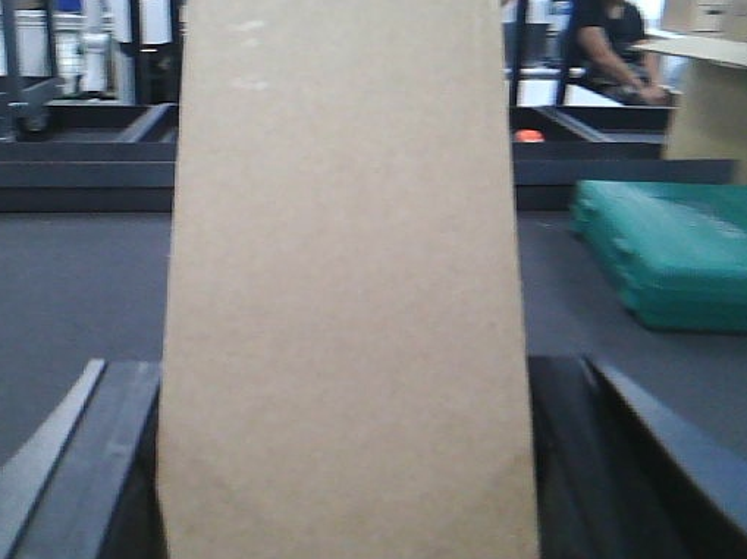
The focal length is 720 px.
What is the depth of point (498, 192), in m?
0.093
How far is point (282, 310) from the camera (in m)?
0.091
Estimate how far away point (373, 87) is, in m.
0.095
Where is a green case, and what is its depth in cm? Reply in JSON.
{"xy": [694, 254], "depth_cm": 78.7}
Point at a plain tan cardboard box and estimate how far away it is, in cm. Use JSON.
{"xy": [342, 248], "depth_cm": 9.2}
